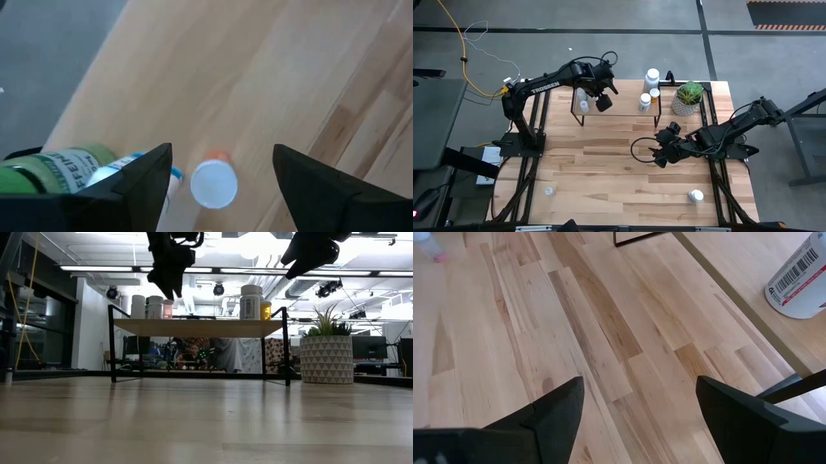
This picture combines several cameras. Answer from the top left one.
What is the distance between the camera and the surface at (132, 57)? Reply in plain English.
Relative to the camera, the surface at (132, 57) sits at a depth of 0.184 m.
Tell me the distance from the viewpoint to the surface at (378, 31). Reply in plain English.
The surface at (378, 31) lies at roughly 0.169 m from the camera.
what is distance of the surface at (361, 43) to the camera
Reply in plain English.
The surface at (361, 43) lies at roughly 0.170 m from the camera.
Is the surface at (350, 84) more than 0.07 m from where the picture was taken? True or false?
True.
